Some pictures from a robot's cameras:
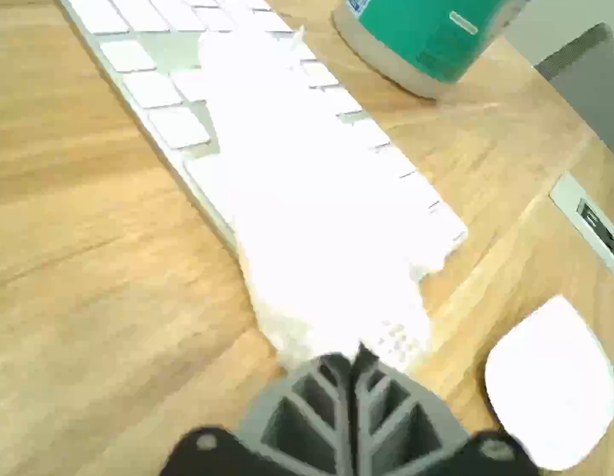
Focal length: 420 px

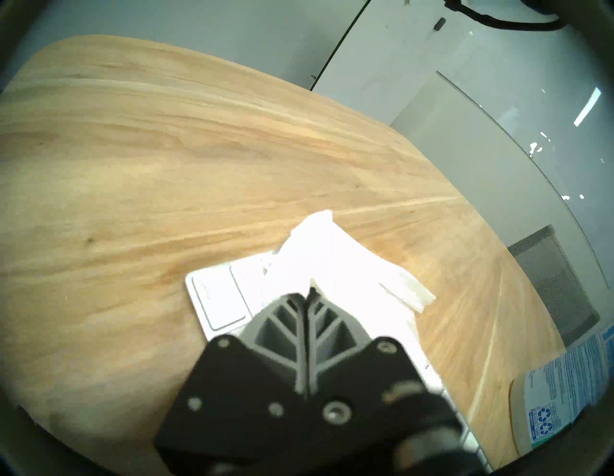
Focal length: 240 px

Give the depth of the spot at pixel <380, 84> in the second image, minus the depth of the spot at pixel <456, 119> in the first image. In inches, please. 61.2
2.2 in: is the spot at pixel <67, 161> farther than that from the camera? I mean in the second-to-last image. yes
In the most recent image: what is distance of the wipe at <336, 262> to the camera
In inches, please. 6.1
